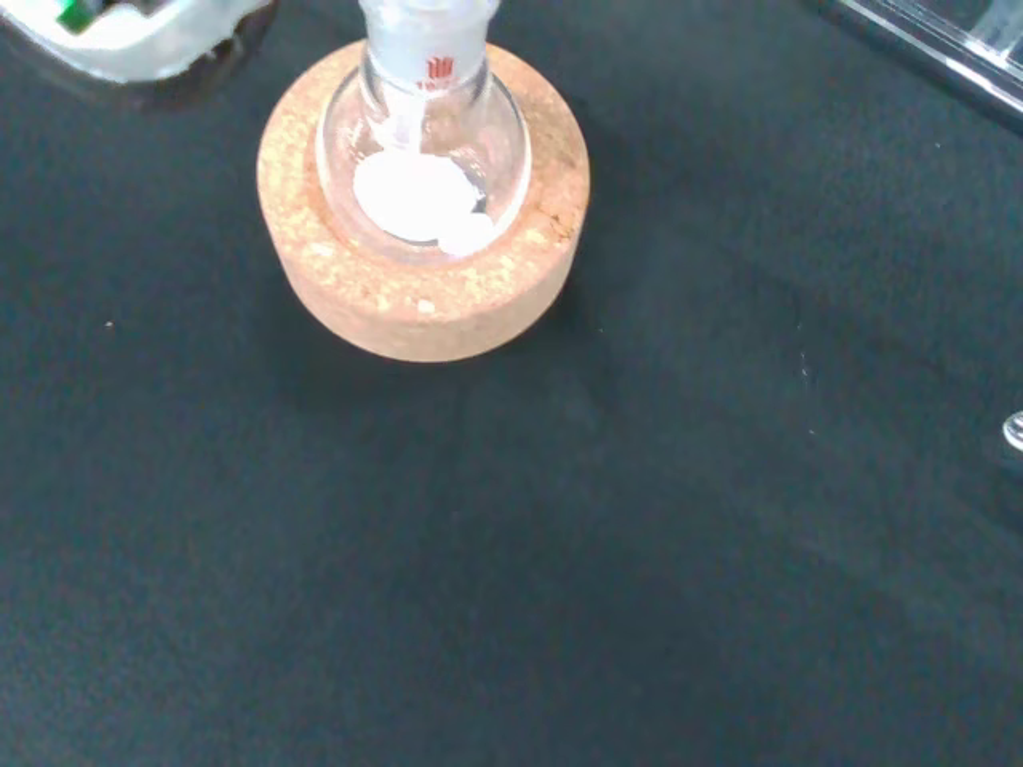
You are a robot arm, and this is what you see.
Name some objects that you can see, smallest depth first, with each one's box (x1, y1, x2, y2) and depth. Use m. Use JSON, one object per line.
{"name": "clear glass flask", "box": [316, 0, 531, 264], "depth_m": 0.213}
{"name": "round cork ring", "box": [257, 42, 590, 363], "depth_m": 0.222}

